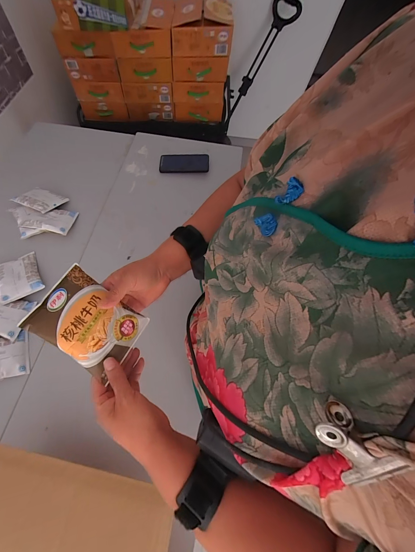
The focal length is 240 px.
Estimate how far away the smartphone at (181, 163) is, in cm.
82.1
